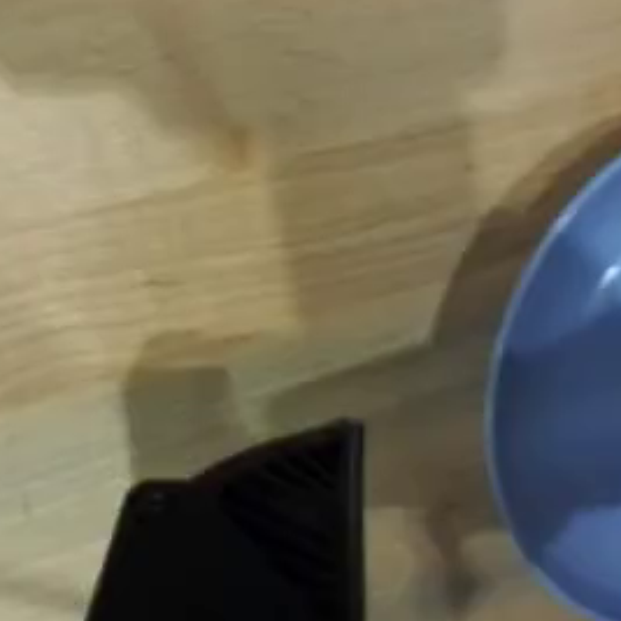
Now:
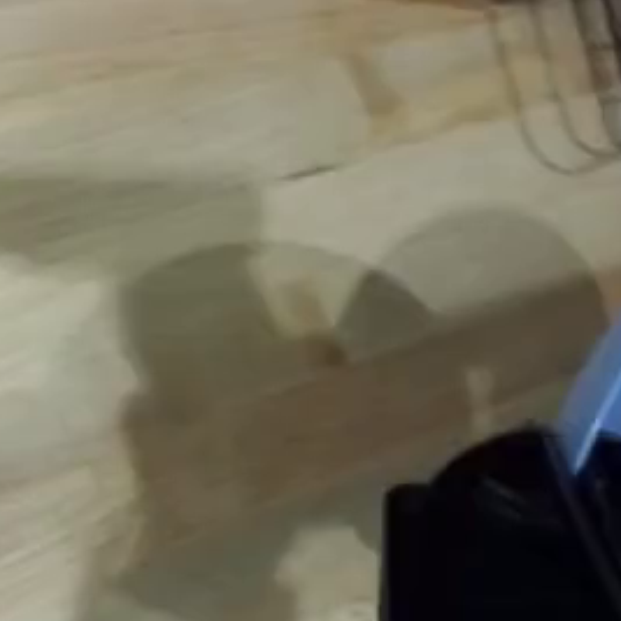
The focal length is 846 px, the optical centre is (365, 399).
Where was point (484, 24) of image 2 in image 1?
out of view
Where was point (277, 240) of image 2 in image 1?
out of view
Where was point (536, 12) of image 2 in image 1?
out of view
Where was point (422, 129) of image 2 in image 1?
out of view
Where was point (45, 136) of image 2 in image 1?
out of view
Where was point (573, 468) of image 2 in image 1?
on the gripper
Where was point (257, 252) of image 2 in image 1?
out of view
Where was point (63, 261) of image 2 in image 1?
out of view
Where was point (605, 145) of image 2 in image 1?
out of view
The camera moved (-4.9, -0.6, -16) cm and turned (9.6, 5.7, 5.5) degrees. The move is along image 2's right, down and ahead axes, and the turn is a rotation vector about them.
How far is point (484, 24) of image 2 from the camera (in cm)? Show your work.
Same point in image 1: out of view, so can't triangulate
Depth by eye ≈ 41.5 cm
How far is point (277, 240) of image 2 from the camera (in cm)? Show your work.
Same point in image 1: out of view, so can't triangulate
Depth by eye ≈ 38.4 cm
